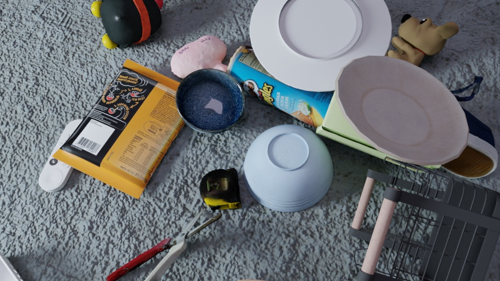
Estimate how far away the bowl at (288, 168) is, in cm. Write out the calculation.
Endpoints: (243, 168), (333, 168)
Actual span ≈ 14.4 cm
Span in the image = 333 - 243 = 90 px
Focal length ≈ 470 px
Depth = focal length × actual span / span in the image = 470 × 14.4 / 90 = 75.2 cm
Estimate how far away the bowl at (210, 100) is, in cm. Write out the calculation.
Endpoints: (175, 100), (244, 100)
Actual span ≈ 11.8 cm
Span in the image = 244 - 175 = 69 px
Depth = focal length × actual span / span in the image = 470 × 11.8 / 69 = 80.4 cm
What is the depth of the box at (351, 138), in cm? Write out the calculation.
Endpoints: (334, 93), (398, 165)
Actual span ≈ 14.6 cm
Span in the image = √((398 - 334)² + (165 - 93)²) = 96 px
Depth = focal length × actual span / span in the image = 470 × 14.6 / 96 = 71.5 cm
